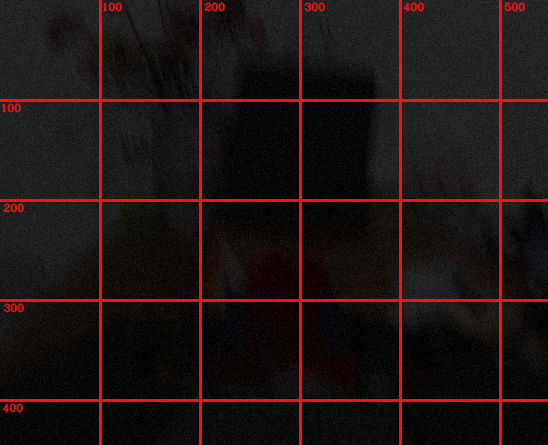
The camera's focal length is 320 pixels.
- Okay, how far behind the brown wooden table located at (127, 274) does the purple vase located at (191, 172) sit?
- 0.121m
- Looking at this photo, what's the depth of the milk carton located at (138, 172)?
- 0.572m
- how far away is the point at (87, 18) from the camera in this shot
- 0.542m
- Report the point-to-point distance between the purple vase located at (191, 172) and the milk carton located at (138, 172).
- 0.120m
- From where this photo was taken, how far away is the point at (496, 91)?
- 0.601m
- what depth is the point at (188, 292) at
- 0.400m
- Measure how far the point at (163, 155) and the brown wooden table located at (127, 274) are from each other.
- 0.232m
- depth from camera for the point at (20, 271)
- 0.749m
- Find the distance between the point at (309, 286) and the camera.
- 0.138m
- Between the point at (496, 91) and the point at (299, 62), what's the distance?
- 0.503m
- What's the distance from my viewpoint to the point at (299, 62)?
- 0.599m
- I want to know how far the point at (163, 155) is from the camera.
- 0.547m
